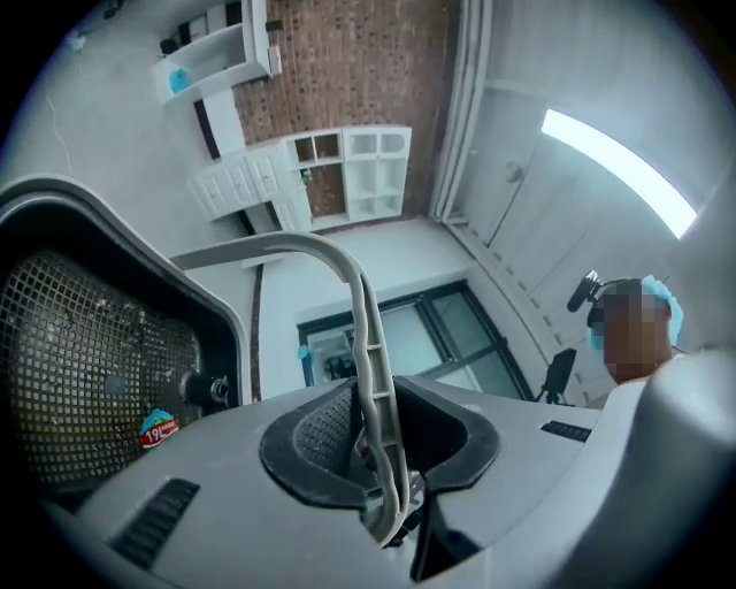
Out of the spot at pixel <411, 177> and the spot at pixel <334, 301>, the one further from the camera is the spot at pixel <411, 177>.
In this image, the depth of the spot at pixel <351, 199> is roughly 1.70 metres.
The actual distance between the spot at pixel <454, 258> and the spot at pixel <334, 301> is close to 1.56 metres.
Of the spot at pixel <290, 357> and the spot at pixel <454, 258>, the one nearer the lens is the spot at pixel <290, 357>.
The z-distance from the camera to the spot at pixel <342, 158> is 1.34 metres.
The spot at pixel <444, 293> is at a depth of 2.20 metres.
